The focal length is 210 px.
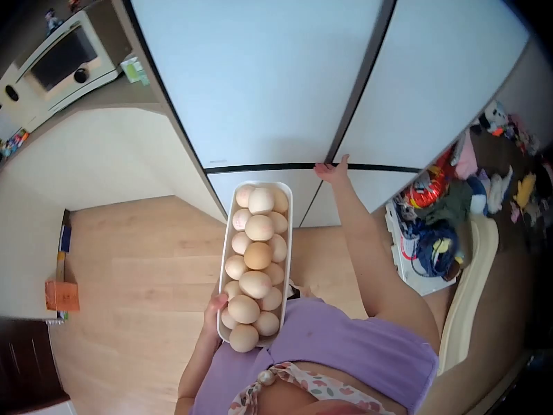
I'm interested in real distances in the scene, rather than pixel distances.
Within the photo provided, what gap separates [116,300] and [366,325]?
1.672m

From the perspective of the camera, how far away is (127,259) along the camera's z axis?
4.161 ft

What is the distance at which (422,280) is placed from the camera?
93.3 centimetres

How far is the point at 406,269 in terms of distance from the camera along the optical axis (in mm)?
974

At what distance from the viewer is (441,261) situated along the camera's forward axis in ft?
3.096

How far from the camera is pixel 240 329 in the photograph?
269 millimetres

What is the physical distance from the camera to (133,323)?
1103mm

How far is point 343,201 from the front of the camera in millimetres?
508

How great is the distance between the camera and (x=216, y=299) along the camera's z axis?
0.961 feet

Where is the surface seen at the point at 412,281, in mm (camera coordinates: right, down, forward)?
(757, 386, 943)

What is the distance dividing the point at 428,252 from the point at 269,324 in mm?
1076

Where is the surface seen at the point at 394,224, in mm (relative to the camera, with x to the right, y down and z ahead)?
(655, 81, 1045)

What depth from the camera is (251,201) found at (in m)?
0.334

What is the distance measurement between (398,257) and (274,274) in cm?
100.7

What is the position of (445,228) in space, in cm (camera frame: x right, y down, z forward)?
(96.0, 9.7, 91.8)

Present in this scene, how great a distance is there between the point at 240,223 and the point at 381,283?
24.2cm

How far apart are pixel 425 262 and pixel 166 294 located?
1640 millimetres
